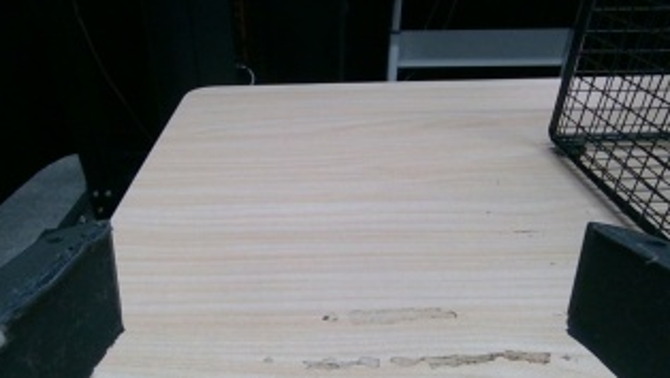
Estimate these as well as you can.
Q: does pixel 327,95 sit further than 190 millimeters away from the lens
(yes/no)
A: yes
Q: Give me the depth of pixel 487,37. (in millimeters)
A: About 2155 millimeters.
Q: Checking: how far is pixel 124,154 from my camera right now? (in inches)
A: It's 61.6 inches away.
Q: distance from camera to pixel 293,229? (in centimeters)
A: The camera is 27.1 centimeters from pixel 293,229.
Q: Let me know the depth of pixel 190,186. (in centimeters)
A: That's 31.4 centimeters.
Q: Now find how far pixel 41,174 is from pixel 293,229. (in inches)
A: I'd say 65.4 inches.
